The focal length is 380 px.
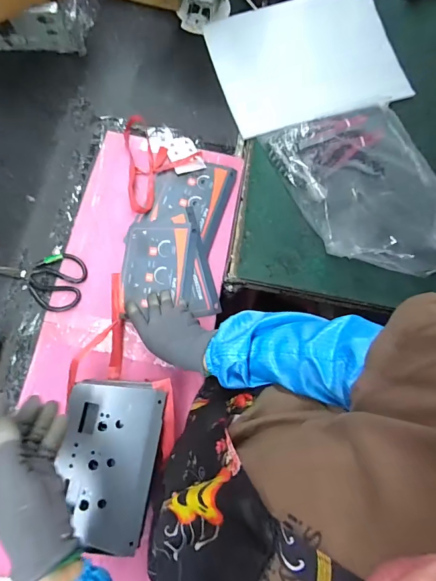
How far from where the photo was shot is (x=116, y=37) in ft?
2.541

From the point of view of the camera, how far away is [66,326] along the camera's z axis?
62.7cm

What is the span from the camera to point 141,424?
1.705ft

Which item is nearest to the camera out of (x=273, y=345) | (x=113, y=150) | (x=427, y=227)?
(x=273, y=345)

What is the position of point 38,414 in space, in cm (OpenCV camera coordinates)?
(-19.5, 13.0, 39.9)

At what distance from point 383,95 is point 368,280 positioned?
41.9 cm

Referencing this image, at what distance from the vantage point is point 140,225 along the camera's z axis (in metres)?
0.671

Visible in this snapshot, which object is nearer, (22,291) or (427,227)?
(22,291)

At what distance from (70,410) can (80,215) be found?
0.348 metres

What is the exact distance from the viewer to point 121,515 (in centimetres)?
50.1

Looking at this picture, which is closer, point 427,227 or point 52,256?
point 52,256

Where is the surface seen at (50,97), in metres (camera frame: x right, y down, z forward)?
(-0.355, -0.408, 0.727)

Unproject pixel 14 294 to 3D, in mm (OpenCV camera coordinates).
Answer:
(-356, 3, 626)

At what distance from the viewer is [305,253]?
731 millimetres

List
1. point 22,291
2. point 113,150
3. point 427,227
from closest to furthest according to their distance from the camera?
point 22,291 → point 113,150 → point 427,227

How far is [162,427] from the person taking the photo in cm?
53.3

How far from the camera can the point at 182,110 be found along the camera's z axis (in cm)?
76.2

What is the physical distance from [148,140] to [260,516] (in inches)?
25.81

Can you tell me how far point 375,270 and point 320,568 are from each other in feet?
1.921

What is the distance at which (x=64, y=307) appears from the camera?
631 millimetres

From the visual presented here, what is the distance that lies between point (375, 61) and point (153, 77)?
0.480 metres

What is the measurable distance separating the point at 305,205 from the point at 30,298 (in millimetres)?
536
